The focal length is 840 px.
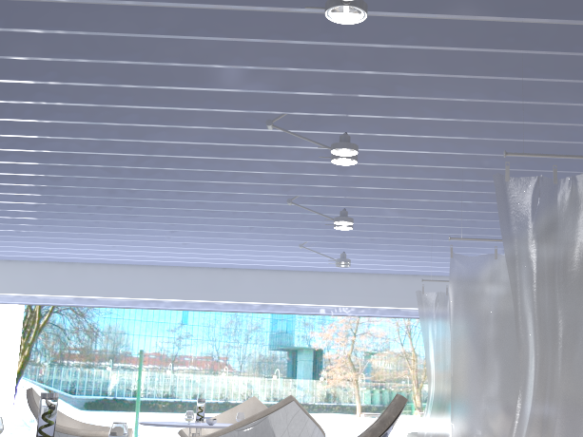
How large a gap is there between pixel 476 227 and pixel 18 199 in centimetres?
436

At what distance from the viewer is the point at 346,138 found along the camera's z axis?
205 inches

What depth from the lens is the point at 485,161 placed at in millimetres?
6141

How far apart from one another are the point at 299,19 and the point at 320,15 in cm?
11

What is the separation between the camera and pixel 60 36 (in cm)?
462

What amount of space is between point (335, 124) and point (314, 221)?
282cm

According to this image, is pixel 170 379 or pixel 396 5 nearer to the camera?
pixel 396 5

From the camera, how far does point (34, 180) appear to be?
24.3ft

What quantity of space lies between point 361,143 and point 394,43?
5.76 feet

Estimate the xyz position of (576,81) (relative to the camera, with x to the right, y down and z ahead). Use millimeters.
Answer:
(1530, -739, 4427)

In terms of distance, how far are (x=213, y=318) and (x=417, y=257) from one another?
13.4 feet

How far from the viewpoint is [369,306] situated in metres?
11.2

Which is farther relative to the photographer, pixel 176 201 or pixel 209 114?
pixel 176 201

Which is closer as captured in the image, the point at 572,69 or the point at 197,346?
the point at 572,69

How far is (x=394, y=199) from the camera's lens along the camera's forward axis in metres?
7.55

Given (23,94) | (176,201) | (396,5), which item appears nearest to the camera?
(396,5)

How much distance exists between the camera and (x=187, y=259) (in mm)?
11118

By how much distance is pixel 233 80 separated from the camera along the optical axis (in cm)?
489

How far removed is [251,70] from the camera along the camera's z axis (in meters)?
4.90

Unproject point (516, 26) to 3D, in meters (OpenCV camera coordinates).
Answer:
(1.12, -0.96, 4.12)

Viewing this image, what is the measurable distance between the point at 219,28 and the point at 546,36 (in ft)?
5.31

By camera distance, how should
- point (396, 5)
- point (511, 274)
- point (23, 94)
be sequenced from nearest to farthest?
point (396, 5), point (511, 274), point (23, 94)

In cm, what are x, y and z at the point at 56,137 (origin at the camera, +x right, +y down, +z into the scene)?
(-161, -56, 600)
